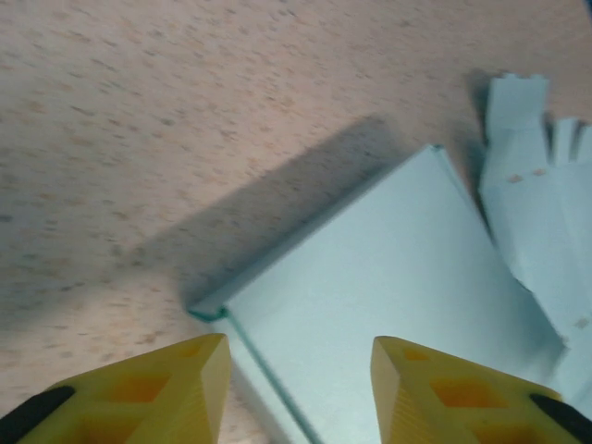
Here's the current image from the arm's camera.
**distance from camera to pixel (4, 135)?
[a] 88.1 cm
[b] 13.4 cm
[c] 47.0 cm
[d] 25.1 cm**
b

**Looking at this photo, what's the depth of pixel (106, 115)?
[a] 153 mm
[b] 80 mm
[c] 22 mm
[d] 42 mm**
a

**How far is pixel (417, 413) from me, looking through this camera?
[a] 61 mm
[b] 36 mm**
a

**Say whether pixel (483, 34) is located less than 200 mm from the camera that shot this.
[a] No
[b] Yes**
a

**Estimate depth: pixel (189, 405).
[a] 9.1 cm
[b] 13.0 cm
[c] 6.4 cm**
c

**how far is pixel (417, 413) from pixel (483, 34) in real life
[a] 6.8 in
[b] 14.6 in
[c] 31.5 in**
b

